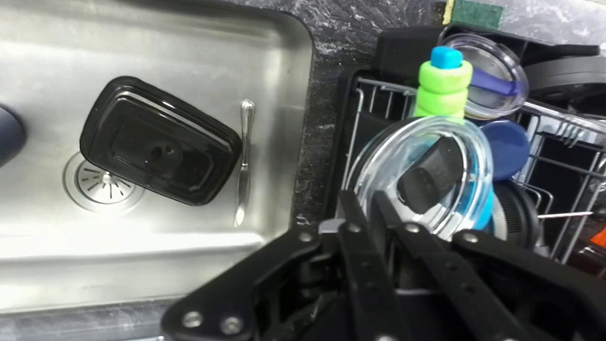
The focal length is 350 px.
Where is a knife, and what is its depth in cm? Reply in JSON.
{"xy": [244, 160], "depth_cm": 60.1}
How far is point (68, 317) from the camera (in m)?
0.545
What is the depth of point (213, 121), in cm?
54.5
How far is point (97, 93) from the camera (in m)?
0.495
